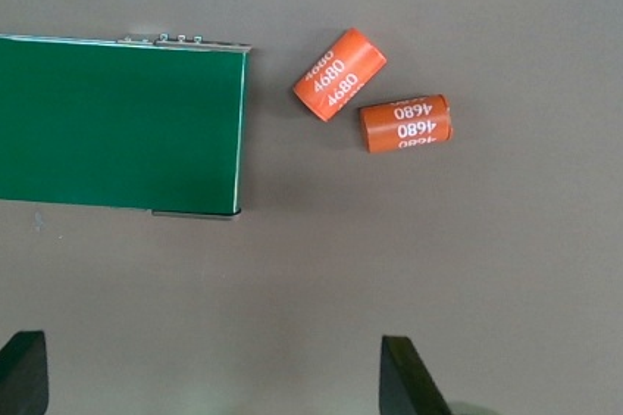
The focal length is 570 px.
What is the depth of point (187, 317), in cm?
63.8
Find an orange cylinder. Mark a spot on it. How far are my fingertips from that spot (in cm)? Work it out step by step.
Where the fingertips would meet: at (219, 349), depth ≈ 16.4 cm
Orange cylinder: at (351, 62), depth ≈ 51.7 cm
Forward = object depth − fingertip depth = 51.7 − 16.4 = 35.3 cm
Right of the fingertips ≈ 9.7 cm
Down from the fingertips ≈ -13.2 cm
Straight-line distance = √(forward² + right² + down²) = √(35.3² + 9.7² + (-13.2)²) = 38.9 cm
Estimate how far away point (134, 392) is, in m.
0.669
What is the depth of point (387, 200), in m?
0.597
